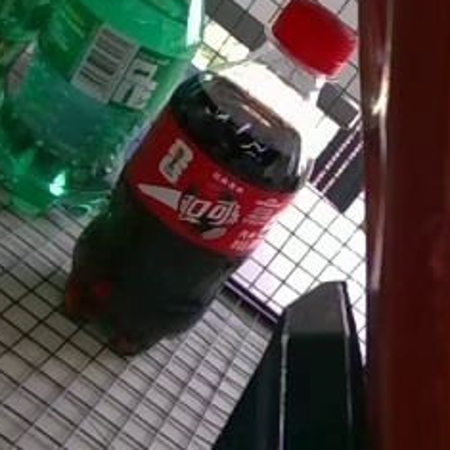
[request] Would a left-to-right scan of this photo reach the cap at 307,33 before the bottle at 115,48?
[reply] no
[request] To crop this photo so the bottle at 115,48 stays in but the cap at 307,33 is cut off, which side should I trim from, left or right?
[reply] right
